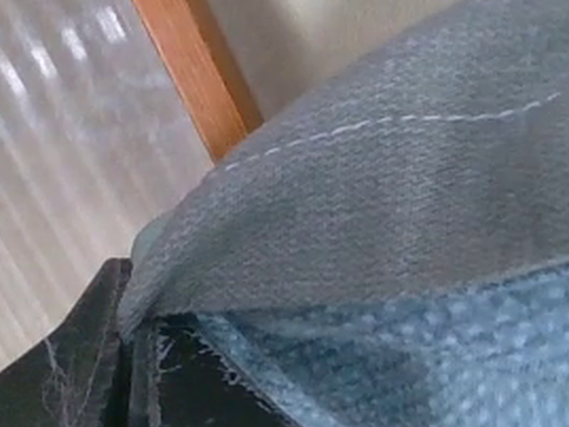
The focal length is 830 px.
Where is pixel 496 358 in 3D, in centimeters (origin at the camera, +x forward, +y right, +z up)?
(13.8, 3.3, -2.3)

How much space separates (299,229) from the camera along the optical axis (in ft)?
0.420

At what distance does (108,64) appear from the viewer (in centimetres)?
18.2

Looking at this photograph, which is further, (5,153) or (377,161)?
(5,153)

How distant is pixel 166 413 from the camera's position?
8.0 cm

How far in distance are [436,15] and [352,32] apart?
24mm

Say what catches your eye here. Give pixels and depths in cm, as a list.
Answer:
- cloth (493, 195): 13.2 cm

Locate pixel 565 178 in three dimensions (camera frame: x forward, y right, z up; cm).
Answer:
(12.9, 4.2, 0.6)

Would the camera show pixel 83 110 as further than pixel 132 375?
Yes

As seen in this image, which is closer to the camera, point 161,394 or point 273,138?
point 161,394

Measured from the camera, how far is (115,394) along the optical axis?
0.085 m

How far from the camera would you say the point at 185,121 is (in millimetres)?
184

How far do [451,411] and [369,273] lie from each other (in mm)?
29

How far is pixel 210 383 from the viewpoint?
0.089 m

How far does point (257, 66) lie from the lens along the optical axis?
17.1 cm

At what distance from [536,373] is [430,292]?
0.024 meters

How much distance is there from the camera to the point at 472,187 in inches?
5.23

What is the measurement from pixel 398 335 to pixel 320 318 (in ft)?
0.042
